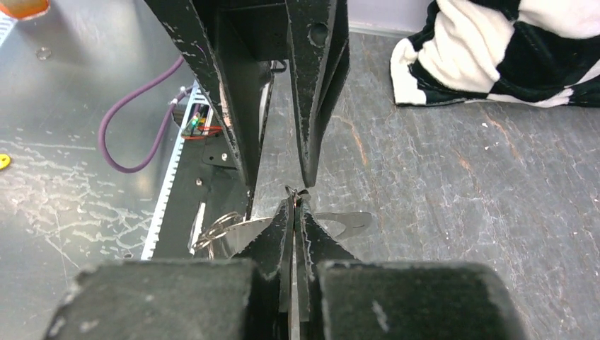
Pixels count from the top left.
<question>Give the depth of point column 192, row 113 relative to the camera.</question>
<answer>about 49.8 cm</answer>
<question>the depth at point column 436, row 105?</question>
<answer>about 54.4 cm</answer>
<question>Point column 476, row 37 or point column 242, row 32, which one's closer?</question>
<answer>point column 242, row 32</answer>
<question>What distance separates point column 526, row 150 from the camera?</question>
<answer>about 52.1 cm</answer>
